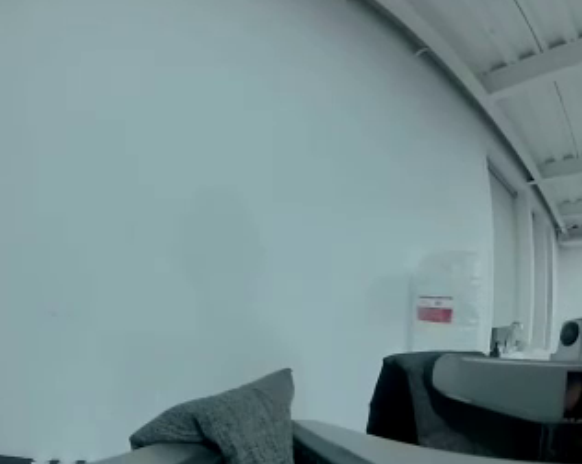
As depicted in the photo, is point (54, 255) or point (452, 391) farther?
point (54, 255)

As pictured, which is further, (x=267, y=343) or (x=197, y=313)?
(x=267, y=343)

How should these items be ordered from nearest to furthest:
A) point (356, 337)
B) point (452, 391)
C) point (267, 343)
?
point (452, 391), point (267, 343), point (356, 337)

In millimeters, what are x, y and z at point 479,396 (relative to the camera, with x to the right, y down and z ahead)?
(95, 77, 108)

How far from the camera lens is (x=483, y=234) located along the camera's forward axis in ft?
6.09

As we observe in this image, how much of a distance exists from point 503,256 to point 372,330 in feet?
8.42

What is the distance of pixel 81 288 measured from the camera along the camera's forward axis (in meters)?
0.54

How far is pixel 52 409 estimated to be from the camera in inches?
17.22

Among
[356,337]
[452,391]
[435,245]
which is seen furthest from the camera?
[435,245]

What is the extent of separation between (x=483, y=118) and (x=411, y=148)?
5.463ft

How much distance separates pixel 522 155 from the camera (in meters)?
2.58

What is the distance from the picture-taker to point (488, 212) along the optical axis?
1.99 m

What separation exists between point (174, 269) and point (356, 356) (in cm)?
73.3

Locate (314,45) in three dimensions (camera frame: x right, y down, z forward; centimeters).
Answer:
(10.7, -82.7, 113.8)

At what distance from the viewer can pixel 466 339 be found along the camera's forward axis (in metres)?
0.95

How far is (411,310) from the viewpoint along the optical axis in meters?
1.18

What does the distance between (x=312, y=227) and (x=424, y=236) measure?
2.389 ft

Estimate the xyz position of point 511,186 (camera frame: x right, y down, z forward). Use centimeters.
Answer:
(278.2, -64.8, 307.6)

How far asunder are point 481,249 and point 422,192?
0.84 metres

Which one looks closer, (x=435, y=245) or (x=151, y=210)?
(x=151, y=210)

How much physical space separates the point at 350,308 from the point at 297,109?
0.76 m

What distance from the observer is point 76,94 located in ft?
1.96

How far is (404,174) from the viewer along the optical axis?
4.361ft
